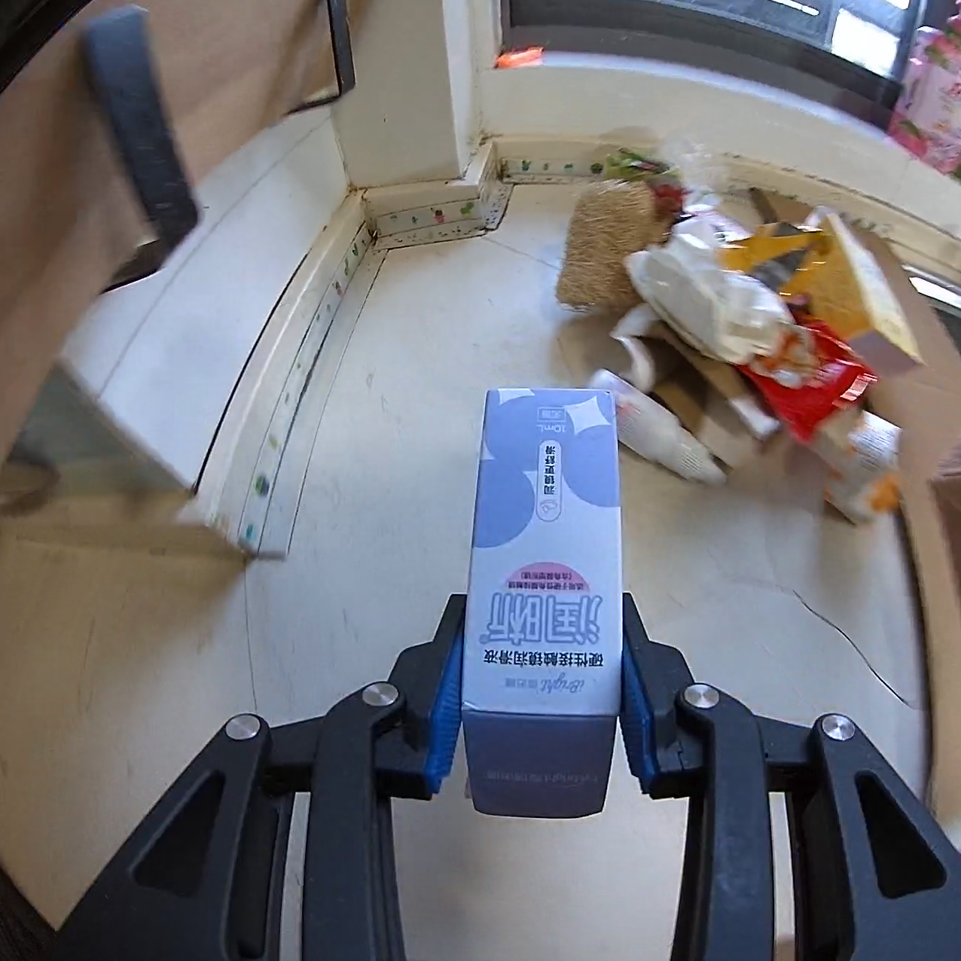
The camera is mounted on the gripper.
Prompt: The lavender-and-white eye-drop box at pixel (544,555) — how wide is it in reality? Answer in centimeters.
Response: roughly 3.5 centimeters

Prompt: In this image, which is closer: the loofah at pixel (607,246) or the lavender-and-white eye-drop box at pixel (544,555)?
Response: the lavender-and-white eye-drop box

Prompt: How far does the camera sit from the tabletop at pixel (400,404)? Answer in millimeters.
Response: roughly 238 millimeters

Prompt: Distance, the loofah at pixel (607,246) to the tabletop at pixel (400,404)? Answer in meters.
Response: roughly 0.140 meters

